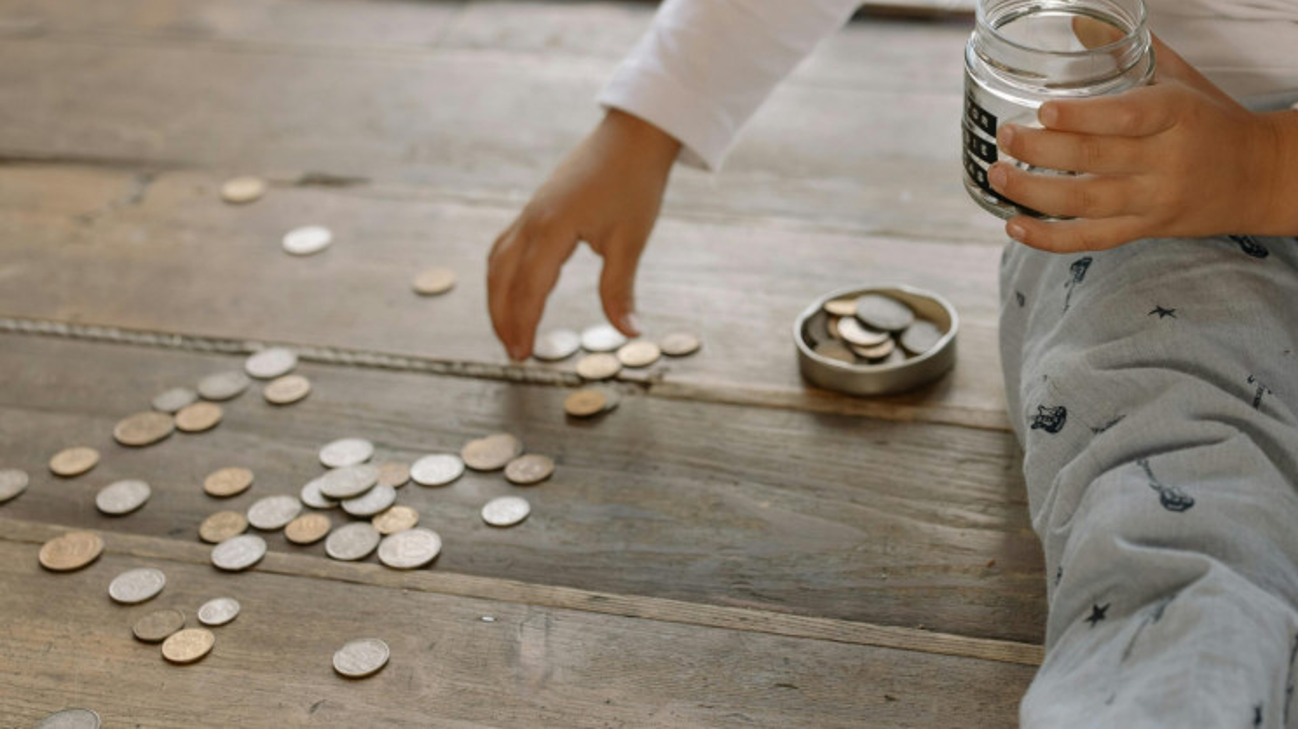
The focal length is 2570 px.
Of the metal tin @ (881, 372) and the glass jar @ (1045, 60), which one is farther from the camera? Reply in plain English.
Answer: Of the glass jar @ (1045, 60) and the metal tin @ (881, 372), the more distant from the viewpoint is the metal tin.
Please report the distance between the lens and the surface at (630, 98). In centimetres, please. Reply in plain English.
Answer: Looking through the camera, the surface at (630, 98) is about 108.7 cm away.
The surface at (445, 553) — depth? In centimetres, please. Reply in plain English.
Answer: The camera sees the surface at (445, 553) at a depth of 100.4 cm.
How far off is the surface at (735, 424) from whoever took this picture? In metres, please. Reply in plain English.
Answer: The surface at (735, 424) is at a depth of 1.072 m.
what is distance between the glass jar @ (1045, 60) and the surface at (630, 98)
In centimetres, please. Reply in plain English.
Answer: The 3D distance between the glass jar @ (1045, 60) and the surface at (630, 98) comes to 23.5 cm.
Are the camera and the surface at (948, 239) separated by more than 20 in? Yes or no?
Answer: yes
